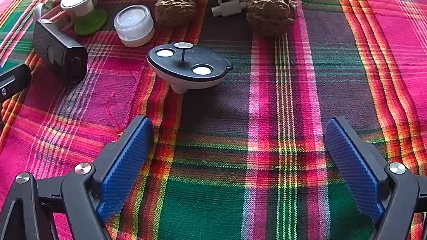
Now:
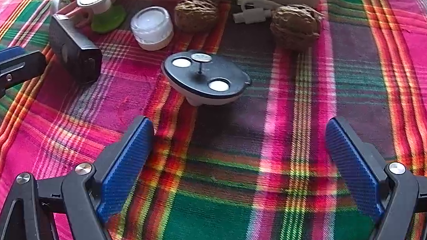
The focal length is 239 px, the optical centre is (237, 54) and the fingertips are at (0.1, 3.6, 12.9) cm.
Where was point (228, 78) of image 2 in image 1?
[210, 64]
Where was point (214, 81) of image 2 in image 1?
[197, 67]
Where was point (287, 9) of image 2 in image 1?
out of view
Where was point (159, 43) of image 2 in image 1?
[141, 39]
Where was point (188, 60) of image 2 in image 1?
[170, 51]
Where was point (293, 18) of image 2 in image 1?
[268, 5]
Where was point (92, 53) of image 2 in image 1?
[78, 51]
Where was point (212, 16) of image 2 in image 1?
[190, 9]
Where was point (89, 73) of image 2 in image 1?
[75, 71]
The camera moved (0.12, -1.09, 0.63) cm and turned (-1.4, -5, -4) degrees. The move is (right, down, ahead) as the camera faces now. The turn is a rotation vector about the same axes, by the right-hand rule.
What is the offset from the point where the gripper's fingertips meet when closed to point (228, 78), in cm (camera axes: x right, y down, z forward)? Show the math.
In image 1: (210, 64)
Lens distortion: small
Without the rotation = (210, 64) rotated by (1.4, 5, 4) degrees = (231, 57)
Shift in y = 57 - 78 = -21 px
Pixels from centre = 57 - 54 = 3 px
Depth = (focal length * move down - pixels from centre * move ahead) / shift = (239 * (-1.09) - 3 * 0.63) / (-21) = (-260.51 - 1.89) / (-21) = -262.4 / (-21) = 12.5 cm
Right of the camera = (x - centre x) * depth / focal length = (228 - 237) * 12.5 / 239 = -0.5 cm
Down from the camera = (y - centre y) * depth / focal length = (78 - 54) * 12.5 / 239 = 1.3 cm
Offset = (right, down, depth) - fingertips = (-0.5, 1.3, 12.5) - (0.1, 3.6, 12.9) = (-0.6, -2.3, -0.4) cm
Between the fingers? no
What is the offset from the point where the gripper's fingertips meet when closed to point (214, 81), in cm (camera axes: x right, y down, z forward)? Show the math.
In image 1: (197, 67)
Lens distortion: small
Without the rotation = (197, 67) rotated by (1.4, 5, 4) degrees = (218, 59)
Shift in y = 59 - 81 = -22 px
Pixels from centre = 59 - 54 = 5 px
Depth = (focal length * move down - pixels from centre * move ahead) / shift = (239 * (-1.09) - 5 * 0.63) / (-22) = (-260.51 - 3.15) / (-22) = -263.66 / (-22) = 12.0 cm
Right of the camera = (x - centre x) * depth / focal length = (214 - 237) * 12.0 / 239 = -1.2 cm
Down from the camera = (y - centre y) * depth / focal length = (81 - 54) * 12.0 / 239 = 1.4 cm
Offset = (right, down, depth) - fingertips = (-1.2, 1.4, 12.0) - (0.1, 3.6, 12.9) = (-1.3, -2.2, -0.9) cm
Between the fingers? no
